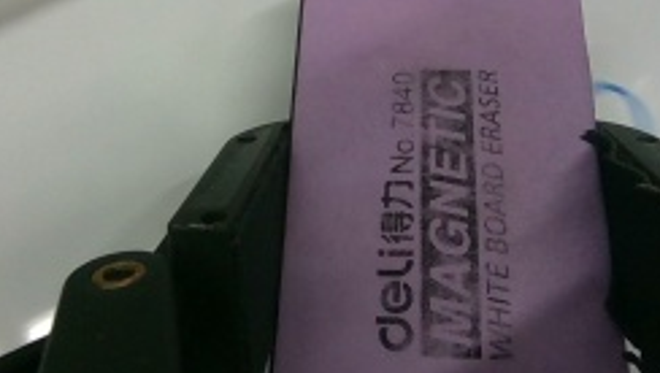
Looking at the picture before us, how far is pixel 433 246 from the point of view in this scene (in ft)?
0.267

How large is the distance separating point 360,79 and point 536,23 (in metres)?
0.030

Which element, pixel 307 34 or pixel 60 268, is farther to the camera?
pixel 60 268

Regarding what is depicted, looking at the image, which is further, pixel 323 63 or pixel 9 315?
pixel 9 315

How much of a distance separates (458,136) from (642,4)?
0.080 meters

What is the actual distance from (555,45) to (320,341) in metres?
0.058

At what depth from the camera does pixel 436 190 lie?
0.274ft

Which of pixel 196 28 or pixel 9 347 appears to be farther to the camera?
pixel 196 28

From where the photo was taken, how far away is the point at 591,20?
13.1 centimetres

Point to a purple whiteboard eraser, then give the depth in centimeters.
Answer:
(439, 190), 8.4 centimeters

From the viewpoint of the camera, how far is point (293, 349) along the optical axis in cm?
7.9

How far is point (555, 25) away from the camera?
0.297 feet

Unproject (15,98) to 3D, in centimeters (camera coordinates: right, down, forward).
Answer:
(-7.0, -2.0, 13.7)

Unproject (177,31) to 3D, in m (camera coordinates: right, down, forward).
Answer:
(-0.035, -0.037, 0.139)

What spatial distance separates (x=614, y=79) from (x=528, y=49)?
0.159 feet

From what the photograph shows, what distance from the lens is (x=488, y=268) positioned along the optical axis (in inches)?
3.14

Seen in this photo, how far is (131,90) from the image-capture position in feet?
0.444

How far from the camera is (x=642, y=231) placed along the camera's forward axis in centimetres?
7.2
